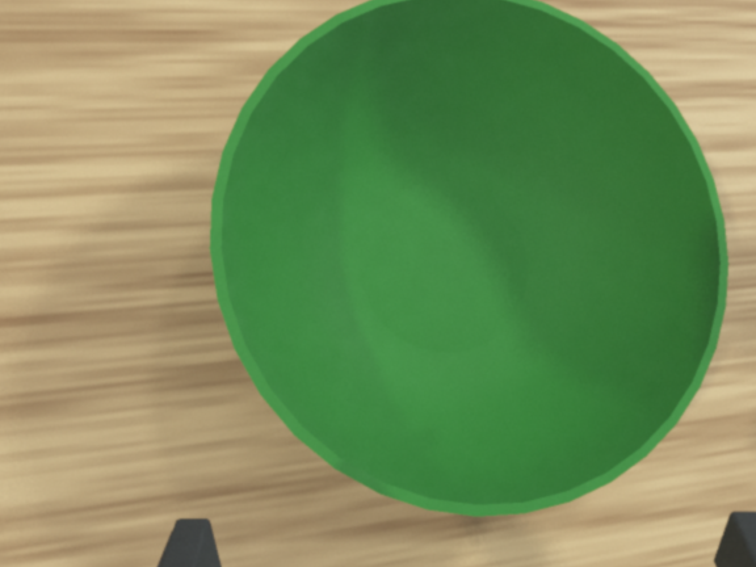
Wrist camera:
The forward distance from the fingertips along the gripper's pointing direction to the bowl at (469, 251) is 5 inches.
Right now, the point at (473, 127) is 6 inches from the gripper tips.
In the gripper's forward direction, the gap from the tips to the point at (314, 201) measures 5 inches.
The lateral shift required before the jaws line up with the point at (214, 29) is 3 inches to the left.
